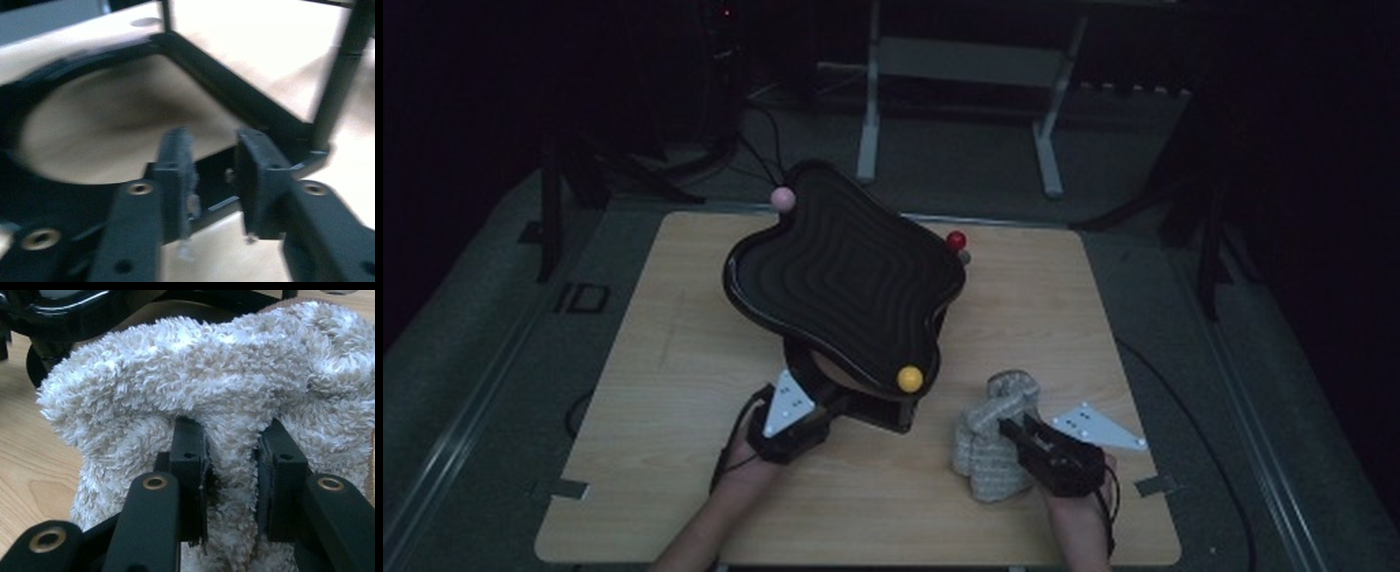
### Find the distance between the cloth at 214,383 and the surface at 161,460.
0.029 m.

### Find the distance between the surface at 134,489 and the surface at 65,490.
0.157 m.

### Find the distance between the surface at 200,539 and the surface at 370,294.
0.392 m.

